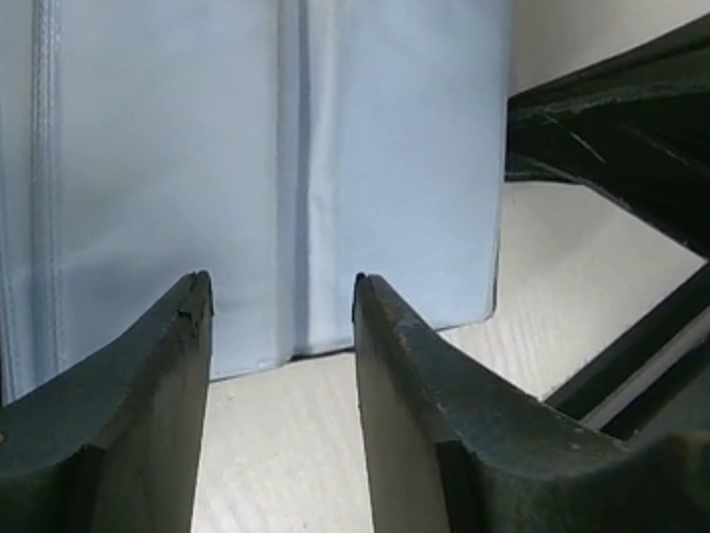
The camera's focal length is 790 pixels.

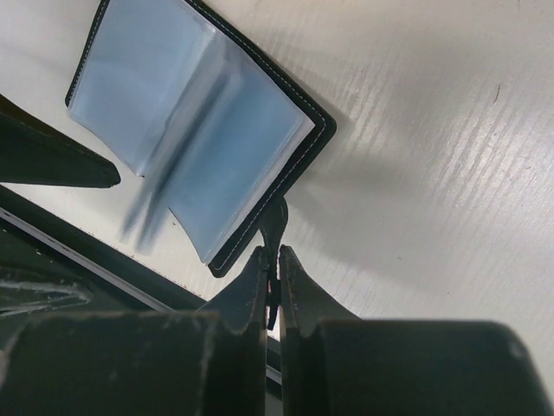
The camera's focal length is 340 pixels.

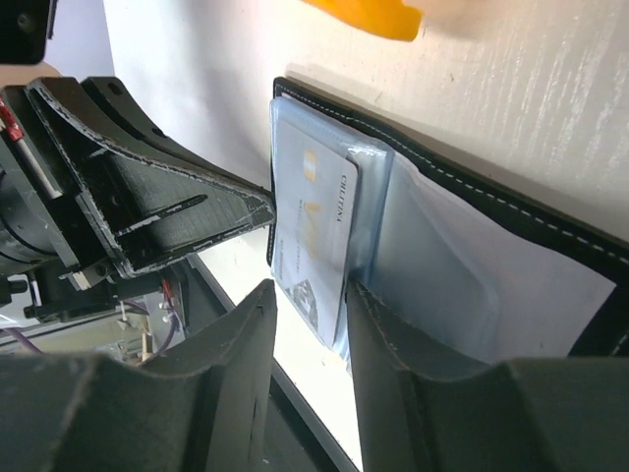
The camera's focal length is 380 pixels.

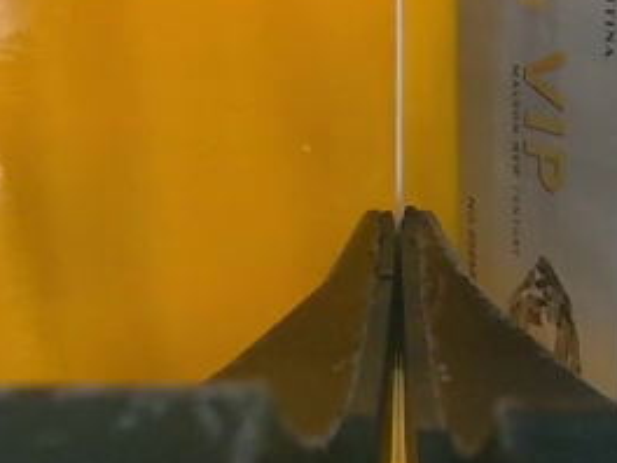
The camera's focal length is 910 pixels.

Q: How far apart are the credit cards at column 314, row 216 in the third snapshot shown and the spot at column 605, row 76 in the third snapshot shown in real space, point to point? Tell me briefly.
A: 10.2 centimeters or so.
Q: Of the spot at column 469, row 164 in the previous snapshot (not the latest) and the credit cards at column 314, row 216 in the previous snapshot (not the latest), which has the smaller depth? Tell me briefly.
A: Pretty sure it's the spot at column 469, row 164 in the previous snapshot (not the latest).
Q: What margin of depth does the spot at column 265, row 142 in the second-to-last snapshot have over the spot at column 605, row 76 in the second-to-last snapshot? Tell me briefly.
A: About 14.4 centimeters.
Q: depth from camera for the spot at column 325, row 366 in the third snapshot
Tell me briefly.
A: The depth is 20.7 centimeters.
